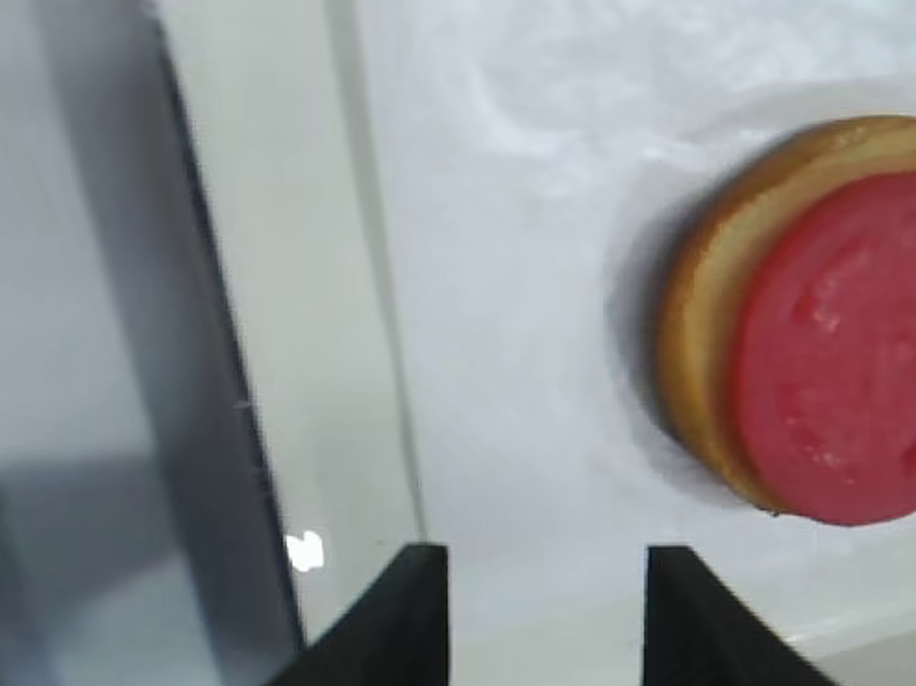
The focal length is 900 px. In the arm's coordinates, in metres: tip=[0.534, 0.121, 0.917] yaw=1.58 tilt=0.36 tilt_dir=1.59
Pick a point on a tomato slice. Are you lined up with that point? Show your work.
Tomato slice: pixel (881, 350)
Spot straight below the gripper: (402, 389)
Error right in the image ≈ 0.105 m
Error up in the image ≈ 0.005 m
Image right, in the arm's axes = (cos(yaw), sin(yaw)) = (cos(1.58), sin(1.58)) = (-0.009, 1.000)
Image up, in the arm's axes = (-sin(yaw), cos(yaw)) = (-1.000, -0.009)
Move = error right · image right + error up · image up = 0.105 · (-0.009, 1.000) + 0.005 · (-1.000, -0.009) = (-0.006, 0.105) m
Target = tip + move = (0.534, 0.121) + (-0.006, 0.105) = (0.528, 0.226) m
Length of the move = √((-0.006)² + 0.105²) = 0.105 m
Lined up (within 0.02 m)? 0.105 ≥ 0.02, so no
